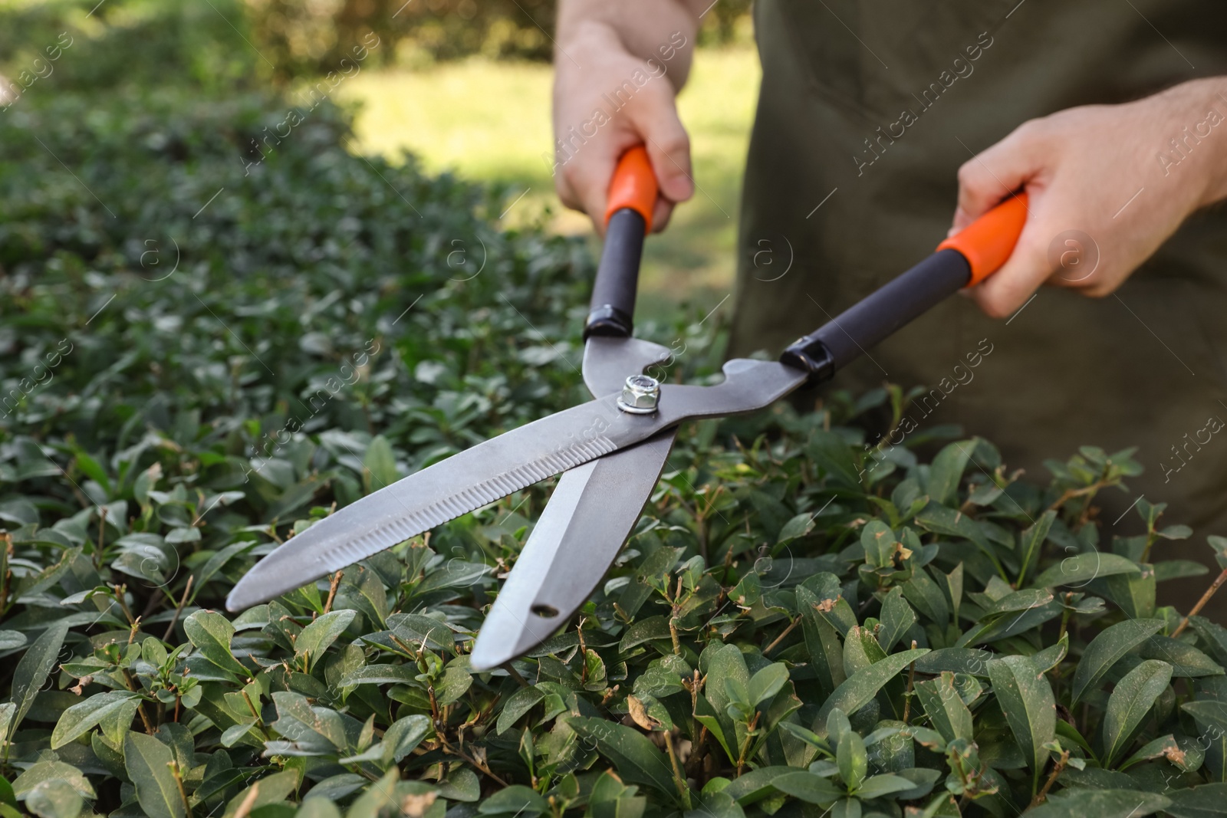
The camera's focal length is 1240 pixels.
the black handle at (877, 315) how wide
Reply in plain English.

2.6 cm wide.

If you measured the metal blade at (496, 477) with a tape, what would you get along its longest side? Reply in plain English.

It's 30.6 cm long.

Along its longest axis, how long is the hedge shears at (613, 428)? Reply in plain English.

Estimated 46.6 cm.

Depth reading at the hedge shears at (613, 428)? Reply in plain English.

The camera is 66.4 cm from the hedge shears at (613, 428).

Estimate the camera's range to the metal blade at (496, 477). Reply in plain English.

Around 61.9 cm.

